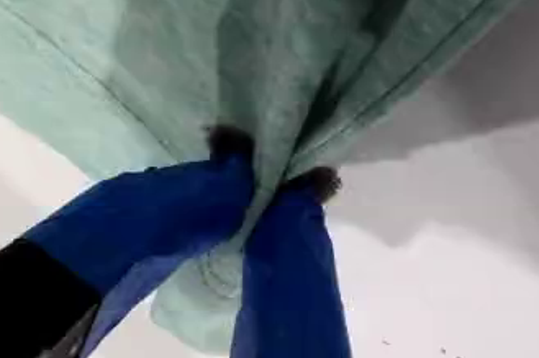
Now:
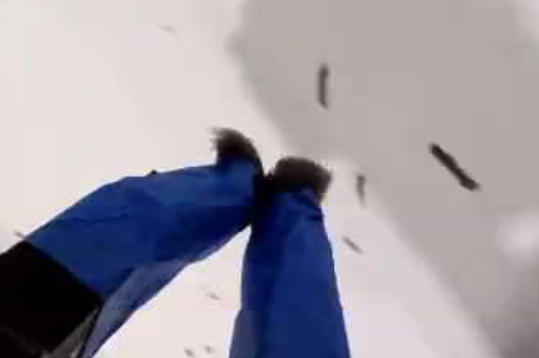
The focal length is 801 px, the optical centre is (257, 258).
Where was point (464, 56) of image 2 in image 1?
out of view
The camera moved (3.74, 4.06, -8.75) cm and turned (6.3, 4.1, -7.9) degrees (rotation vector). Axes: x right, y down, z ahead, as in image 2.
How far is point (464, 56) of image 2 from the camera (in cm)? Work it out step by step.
In image 1: out of view, so can't triangulate
Depth by eye: about 19.2 cm
